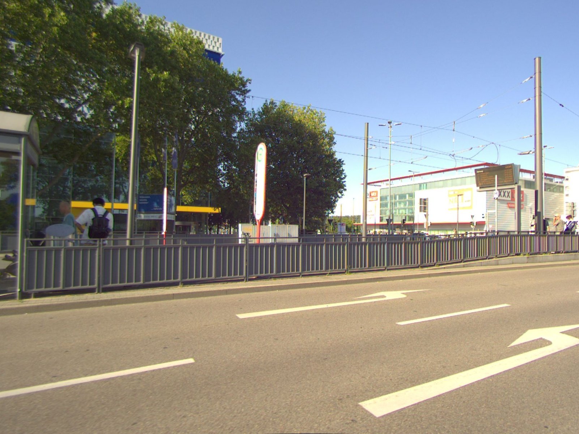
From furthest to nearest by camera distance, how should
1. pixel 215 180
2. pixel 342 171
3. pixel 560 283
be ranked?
pixel 342 171 → pixel 215 180 → pixel 560 283

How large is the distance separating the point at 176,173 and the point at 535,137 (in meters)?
31.9

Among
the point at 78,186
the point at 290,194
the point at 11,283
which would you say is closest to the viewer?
the point at 11,283

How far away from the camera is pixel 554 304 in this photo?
657 cm

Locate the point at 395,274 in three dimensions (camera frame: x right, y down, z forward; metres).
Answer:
(2.88, 1.50, 9.46)

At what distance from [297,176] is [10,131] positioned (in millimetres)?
34816

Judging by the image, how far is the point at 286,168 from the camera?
4047 cm

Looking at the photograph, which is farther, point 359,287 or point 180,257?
point 359,287

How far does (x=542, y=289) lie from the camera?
8.08 metres

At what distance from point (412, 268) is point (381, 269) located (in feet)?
3.53

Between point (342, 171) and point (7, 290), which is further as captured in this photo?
point (342, 171)

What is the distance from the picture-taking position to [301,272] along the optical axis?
360 inches

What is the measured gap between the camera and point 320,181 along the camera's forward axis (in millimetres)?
42538

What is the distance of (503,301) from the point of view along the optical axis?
678cm

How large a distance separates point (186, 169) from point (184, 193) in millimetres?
6836

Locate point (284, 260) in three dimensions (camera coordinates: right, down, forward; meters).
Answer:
(-0.10, 1.01, 8.56)

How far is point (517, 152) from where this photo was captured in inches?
630

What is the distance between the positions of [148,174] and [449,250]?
3516 cm

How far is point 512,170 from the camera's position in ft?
45.8

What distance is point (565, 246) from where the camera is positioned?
50.8 ft

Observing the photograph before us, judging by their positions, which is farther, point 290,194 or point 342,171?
point 342,171

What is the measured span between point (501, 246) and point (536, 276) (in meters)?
3.05

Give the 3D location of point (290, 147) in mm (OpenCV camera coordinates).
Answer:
(108, -7741, 41635)
